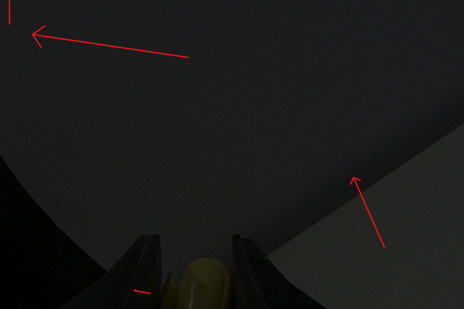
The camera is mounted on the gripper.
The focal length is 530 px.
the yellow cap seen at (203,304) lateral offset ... 2 millimeters right.
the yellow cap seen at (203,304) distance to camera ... 128 millimeters.
